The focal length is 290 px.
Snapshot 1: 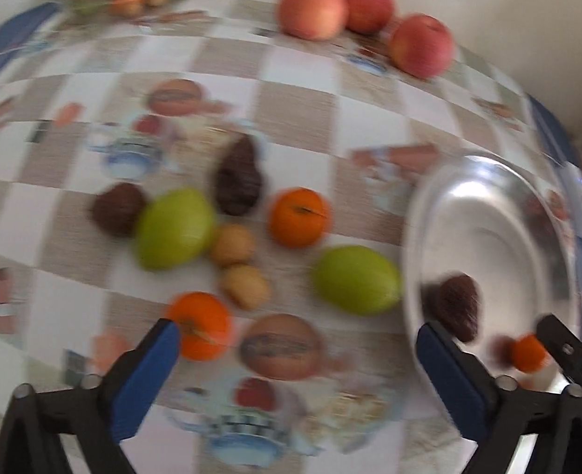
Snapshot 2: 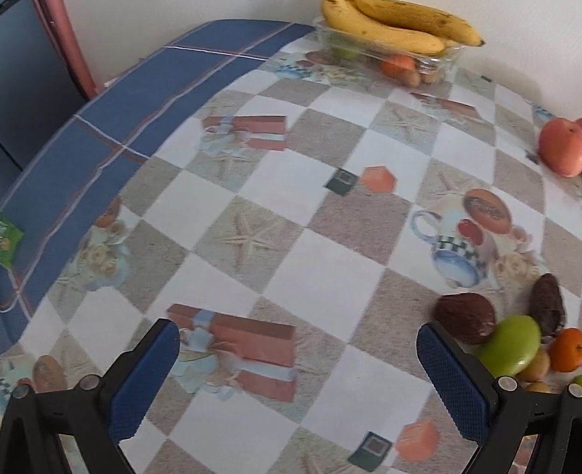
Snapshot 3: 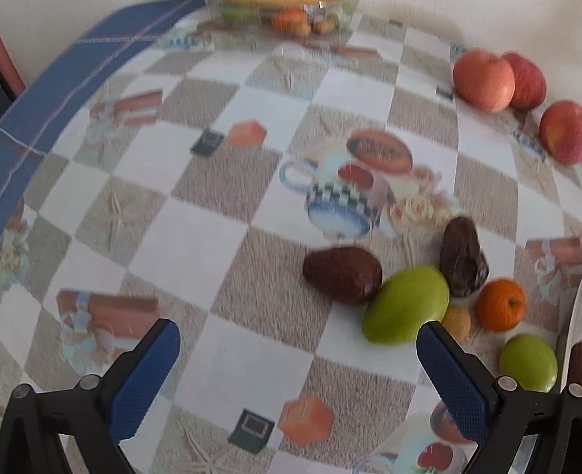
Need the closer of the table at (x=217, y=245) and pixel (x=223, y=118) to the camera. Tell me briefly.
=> The nearer one is the table at (x=217, y=245).
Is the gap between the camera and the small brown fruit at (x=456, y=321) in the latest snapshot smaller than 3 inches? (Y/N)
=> N
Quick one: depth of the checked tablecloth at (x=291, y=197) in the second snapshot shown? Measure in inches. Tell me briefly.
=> 9 inches from the camera.
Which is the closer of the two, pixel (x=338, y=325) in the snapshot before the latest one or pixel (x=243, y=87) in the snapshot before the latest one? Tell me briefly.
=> That would be pixel (x=338, y=325) in the snapshot before the latest one.
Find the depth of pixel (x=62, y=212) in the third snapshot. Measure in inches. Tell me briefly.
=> 8 inches from the camera.
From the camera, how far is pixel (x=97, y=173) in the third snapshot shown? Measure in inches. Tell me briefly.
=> It's roughly 8 inches from the lens.
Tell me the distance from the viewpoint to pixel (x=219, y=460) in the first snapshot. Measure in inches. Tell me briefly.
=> It's roughly 5 inches from the lens.
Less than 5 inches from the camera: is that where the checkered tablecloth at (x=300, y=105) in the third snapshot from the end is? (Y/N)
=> N
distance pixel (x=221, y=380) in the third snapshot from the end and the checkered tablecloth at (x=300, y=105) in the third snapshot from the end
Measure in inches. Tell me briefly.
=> ~8 inches
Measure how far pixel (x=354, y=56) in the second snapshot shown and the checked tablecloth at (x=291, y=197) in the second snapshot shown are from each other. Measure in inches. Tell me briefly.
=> Roughly 10 inches.
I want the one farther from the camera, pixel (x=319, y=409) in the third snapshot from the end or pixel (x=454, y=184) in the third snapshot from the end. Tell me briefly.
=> Pixel (x=454, y=184) in the third snapshot from the end is farther.
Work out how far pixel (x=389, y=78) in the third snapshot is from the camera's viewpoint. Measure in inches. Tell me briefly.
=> Roughly 10 inches.
